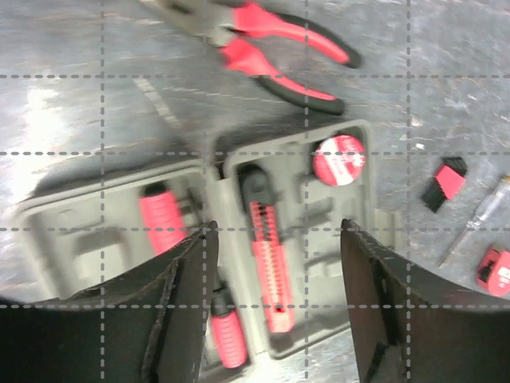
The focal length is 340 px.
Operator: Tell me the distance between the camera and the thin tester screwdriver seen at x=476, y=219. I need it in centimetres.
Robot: Approx. 39.8 cm
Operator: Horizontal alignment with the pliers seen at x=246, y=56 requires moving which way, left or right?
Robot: Left
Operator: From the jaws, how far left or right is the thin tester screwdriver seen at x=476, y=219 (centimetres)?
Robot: Right 23.0 cm
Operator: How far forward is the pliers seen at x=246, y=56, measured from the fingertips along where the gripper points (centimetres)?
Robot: Approx. 12.6 cm
